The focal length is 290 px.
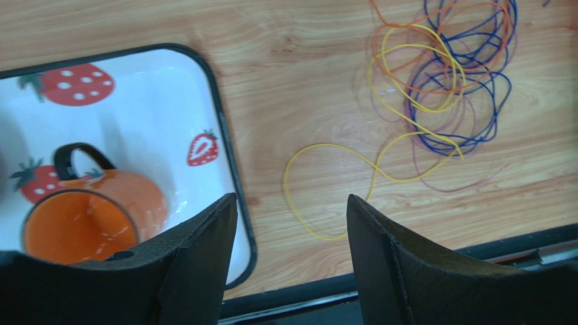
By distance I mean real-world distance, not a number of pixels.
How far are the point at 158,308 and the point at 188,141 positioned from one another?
0.264 metres

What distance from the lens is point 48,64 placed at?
10.59 inches

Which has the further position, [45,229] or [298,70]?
[298,70]

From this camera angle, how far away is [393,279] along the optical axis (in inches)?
3.13

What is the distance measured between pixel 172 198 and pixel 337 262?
0.682ft

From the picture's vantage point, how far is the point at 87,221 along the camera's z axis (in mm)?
294

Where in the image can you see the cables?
(441, 81)

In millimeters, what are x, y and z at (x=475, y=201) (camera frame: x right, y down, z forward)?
(230, 46, 367)

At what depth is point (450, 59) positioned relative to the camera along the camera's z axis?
12.75 inches

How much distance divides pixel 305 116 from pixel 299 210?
10.8cm

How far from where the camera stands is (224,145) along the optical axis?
31.0cm

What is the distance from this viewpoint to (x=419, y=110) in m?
0.335

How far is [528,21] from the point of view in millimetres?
331

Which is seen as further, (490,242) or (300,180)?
(490,242)

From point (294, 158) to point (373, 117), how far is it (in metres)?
0.101

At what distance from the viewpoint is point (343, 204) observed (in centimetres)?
34.6

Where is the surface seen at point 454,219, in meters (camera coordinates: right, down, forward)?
(0.204, 0.069, 0.368)

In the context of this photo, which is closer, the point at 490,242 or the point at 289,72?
the point at 289,72
